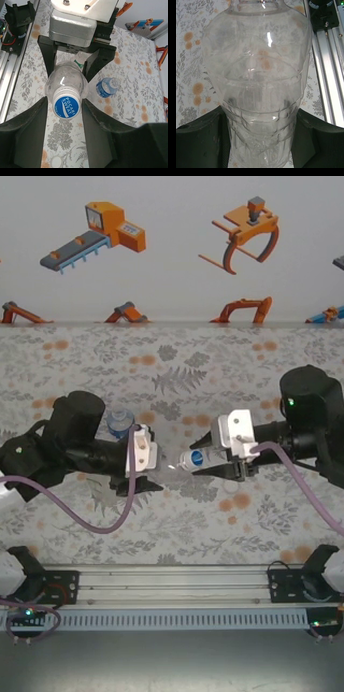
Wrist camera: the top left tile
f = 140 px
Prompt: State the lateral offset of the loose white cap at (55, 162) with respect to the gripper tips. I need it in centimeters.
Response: 3.3 centimeters left

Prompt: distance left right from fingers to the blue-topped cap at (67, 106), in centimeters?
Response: 0.3 centimeters right

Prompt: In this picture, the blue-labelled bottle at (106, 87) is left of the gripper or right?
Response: Right

